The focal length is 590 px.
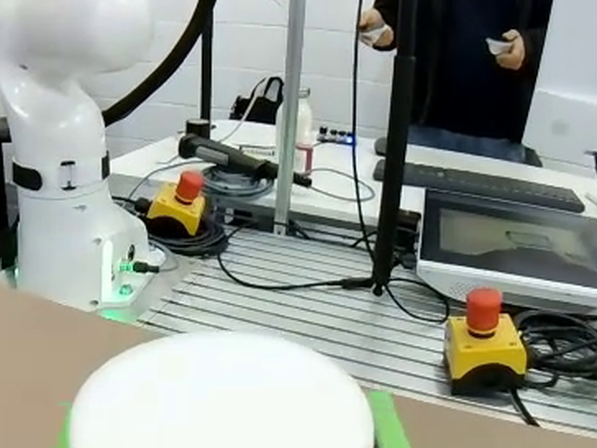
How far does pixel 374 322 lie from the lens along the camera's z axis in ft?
2.45

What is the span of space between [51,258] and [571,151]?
3.058 ft

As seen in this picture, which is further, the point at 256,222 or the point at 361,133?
the point at 361,133

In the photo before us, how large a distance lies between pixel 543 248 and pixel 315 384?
85.0 centimetres

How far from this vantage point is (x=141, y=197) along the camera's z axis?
0.99 m

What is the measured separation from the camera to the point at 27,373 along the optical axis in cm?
36.4

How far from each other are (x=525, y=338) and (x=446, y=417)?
393 mm

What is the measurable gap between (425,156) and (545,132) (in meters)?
0.36

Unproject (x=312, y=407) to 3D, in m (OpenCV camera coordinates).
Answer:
(0.003, 0.030, 0.093)

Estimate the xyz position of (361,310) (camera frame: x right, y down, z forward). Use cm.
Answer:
(8.3, 11.2, 76.7)

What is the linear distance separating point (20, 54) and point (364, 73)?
201.5 centimetres

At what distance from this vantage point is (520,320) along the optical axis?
0.71 meters

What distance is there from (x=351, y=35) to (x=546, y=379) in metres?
2.06

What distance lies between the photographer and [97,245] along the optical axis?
66.6 centimetres

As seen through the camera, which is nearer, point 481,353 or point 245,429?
point 245,429

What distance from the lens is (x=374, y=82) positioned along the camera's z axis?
246.4cm

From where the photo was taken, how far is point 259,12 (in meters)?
2.51

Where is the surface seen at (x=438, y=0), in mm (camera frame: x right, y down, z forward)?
(376, -584, 1462)

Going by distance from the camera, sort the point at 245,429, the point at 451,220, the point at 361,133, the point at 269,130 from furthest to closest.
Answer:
1. the point at 361,133
2. the point at 269,130
3. the point at 451,220
4. the point at 245,429

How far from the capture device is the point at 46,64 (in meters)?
0.57

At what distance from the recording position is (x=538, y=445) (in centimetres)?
33.6

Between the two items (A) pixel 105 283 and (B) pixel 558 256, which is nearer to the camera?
(A) pixel 105 283

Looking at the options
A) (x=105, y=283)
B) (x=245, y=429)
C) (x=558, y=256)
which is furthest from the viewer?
(x=558, y=256)
